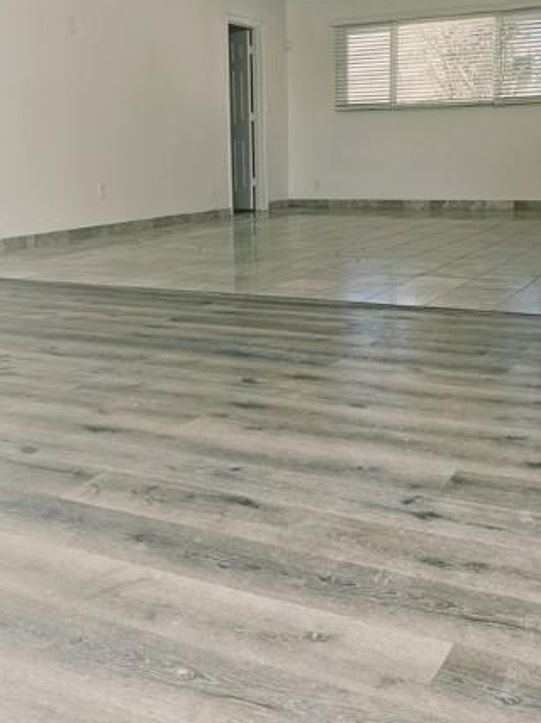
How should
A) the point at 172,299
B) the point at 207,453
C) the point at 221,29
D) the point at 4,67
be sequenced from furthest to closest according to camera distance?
the point at 221,29, the point at 4,67, the point at 172,299, the point at 207,453

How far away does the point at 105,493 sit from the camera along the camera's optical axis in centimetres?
213

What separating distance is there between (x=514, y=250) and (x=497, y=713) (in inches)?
215

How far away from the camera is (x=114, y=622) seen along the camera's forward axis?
157 centimetres

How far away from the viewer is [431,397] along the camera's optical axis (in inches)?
112

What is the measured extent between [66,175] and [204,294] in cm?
331

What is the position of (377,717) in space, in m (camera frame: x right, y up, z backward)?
(0.15, -0.51, -1.32)

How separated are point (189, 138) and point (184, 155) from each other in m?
0.21

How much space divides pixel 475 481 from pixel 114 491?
88 centimetres

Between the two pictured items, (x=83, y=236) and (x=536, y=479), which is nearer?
(x=536, y=479)

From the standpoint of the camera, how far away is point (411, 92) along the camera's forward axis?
402 inches

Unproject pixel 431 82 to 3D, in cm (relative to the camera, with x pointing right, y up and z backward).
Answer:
(190, 329, -1009)

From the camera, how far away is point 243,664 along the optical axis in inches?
56.9

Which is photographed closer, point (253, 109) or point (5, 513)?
point (5, 513)

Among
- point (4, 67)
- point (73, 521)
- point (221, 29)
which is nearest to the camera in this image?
point (73, 521)

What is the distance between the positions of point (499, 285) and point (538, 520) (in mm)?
3075

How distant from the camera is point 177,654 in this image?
4.83 ft

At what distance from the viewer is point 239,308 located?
4.39 m

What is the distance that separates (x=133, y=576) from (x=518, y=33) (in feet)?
30.6

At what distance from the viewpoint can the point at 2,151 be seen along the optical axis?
6.78m

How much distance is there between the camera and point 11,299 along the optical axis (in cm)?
478

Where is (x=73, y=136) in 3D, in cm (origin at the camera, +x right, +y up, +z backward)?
(-173, 198, -750)

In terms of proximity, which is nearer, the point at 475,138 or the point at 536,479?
the point at 536,479
